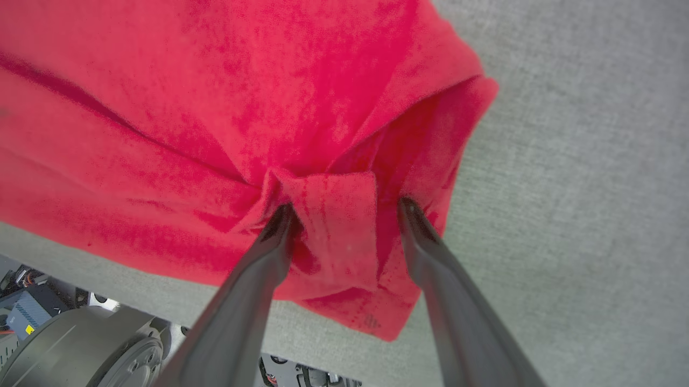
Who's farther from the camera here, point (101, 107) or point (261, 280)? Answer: point (101, 107)
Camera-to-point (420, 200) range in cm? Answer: 10.0
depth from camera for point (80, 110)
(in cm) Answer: 10.3
